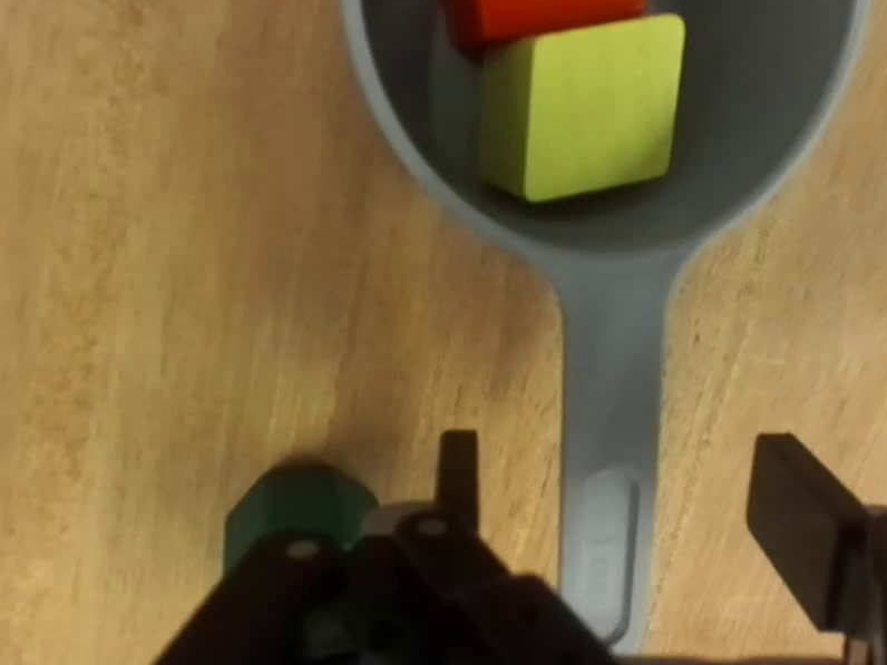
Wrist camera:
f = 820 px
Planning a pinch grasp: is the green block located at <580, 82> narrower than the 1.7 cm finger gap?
nope
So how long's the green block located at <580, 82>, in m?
0.040 m, roughly.
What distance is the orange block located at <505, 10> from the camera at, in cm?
It's 14.7 cm away.
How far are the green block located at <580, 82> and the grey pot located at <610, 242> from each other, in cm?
I get 3.0 cm.
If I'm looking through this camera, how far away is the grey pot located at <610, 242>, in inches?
Somewhere near 5.5 in.
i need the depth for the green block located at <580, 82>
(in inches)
Looks like 5.7 in.
